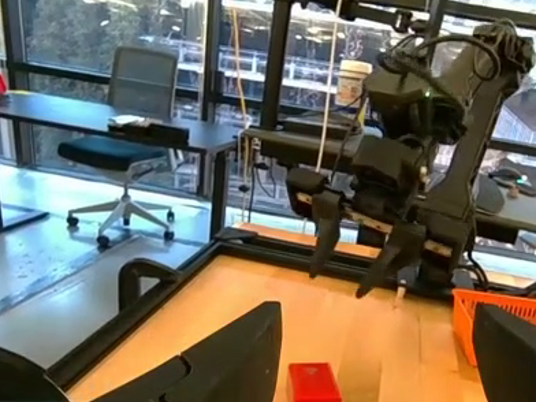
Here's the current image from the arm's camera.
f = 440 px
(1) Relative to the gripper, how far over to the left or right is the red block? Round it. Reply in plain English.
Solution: 3 cm left or so.
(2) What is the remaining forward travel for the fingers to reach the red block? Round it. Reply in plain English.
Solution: Estimated 26 cm.
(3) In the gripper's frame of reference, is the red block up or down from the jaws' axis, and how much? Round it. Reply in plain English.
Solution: It's 23 cm down.
